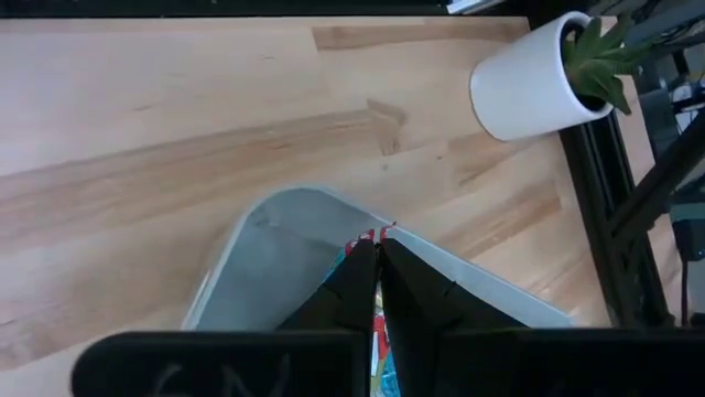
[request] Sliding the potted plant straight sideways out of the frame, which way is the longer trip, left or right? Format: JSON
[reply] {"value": "left"}
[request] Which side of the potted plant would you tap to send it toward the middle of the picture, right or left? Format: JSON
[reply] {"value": "right"}
